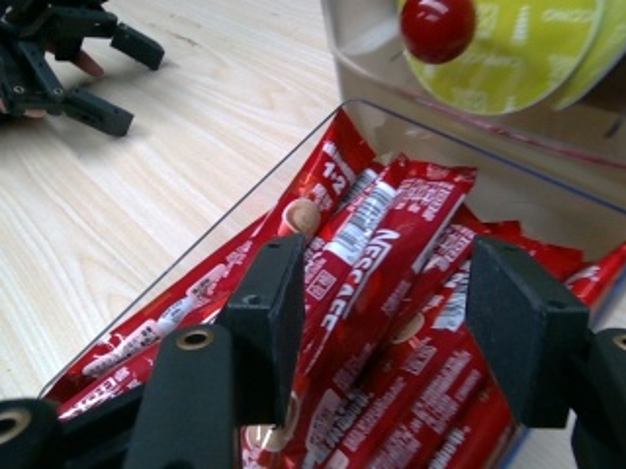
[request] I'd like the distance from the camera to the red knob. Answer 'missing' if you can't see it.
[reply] 9.1 centimetres
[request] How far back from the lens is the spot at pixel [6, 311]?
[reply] 24.8 centimetres
